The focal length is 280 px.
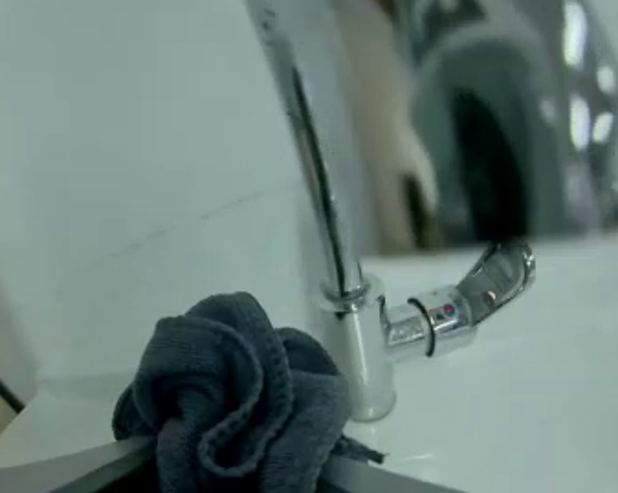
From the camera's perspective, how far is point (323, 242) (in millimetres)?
159

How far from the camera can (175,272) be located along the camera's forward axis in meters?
0.248

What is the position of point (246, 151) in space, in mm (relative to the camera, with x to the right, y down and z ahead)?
(-45, -76, 213)

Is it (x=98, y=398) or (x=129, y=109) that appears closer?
(x=129, y=109)

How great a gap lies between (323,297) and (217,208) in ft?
0.392

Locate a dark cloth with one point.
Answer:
(235,387)

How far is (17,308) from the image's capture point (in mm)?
260

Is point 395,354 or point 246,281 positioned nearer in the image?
point 395,354

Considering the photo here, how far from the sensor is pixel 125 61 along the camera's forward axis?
0.184 metres

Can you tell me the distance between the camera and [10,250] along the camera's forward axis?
9.18 inches

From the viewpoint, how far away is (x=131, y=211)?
227 mm

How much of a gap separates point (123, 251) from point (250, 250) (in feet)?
0.447

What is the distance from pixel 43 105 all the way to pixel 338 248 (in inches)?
12.21

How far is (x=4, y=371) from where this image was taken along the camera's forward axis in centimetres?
31.2

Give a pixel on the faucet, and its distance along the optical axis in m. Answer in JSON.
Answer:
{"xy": [312, 167], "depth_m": 0.140}

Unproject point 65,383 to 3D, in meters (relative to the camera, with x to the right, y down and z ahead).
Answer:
(-0.386, 0.219, 0.293)

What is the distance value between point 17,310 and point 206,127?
0.409 m

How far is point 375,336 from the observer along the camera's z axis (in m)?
0.171
